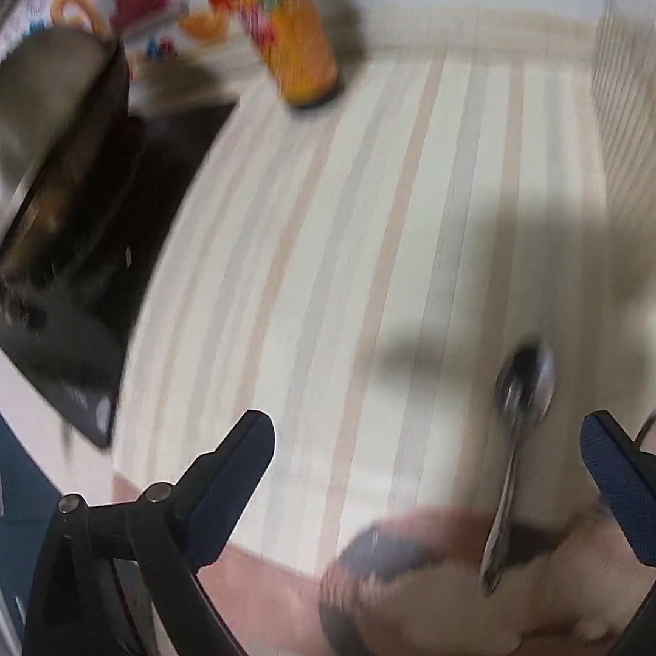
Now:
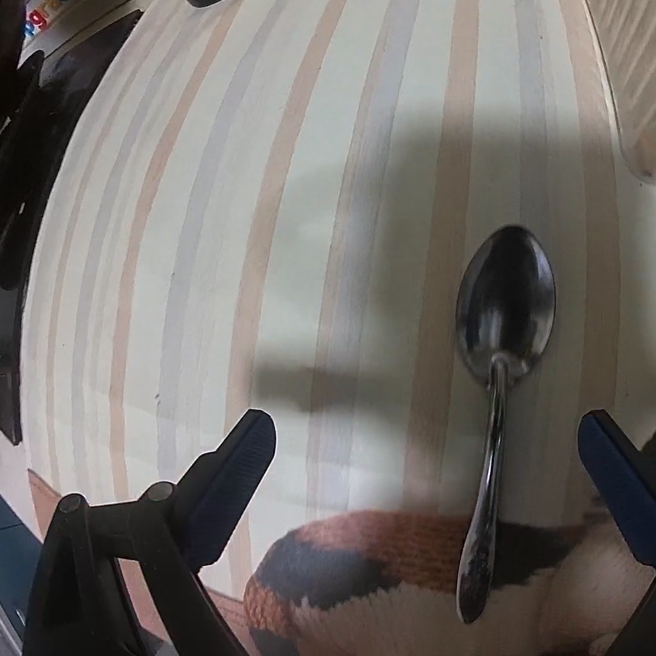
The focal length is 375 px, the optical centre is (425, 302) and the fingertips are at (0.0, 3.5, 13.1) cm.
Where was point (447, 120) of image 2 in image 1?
[499, 227]
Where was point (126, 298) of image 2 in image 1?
[255, 350]
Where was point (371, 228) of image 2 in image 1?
[451, 297]
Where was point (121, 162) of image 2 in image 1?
[242, 244]
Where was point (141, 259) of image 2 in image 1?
[271, 324]
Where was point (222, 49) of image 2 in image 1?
[327, 165]
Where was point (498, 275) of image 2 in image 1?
[521, 359]
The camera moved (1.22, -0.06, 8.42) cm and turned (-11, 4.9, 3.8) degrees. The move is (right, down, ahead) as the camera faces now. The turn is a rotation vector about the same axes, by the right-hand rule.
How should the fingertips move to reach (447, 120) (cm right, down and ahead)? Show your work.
In image 1: (499, 227)
Lens distortion: too large to triangulate
Depth ≈ 14.2 cm
Right of the camera ≈ 0.9 cm
Down from the camera ≈ -7.5 cm
Offset = (right, down, depth) - fingertips = (0.9, -7.5, 14.2) - (0.0, 3.5, 13.1) = (0.9, -11.0, 1.1) cm
Between the fingers? no
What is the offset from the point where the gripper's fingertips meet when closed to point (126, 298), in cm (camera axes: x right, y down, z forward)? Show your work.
In image 1: (255, 350)
Lens distortion: too large to triangulate
Depth ≈ 13.9 cm
Right of the camera ≈ -14.6 cm
Down from the camera ≈ -0.2 cm
Offset = (right, down, depth) - fingertips = (-14.6, -0.2, 13.9) - (0.0, 3.5, 13.1) = (-14.6, -3.7, 0.8) cm
Between the fingers? no
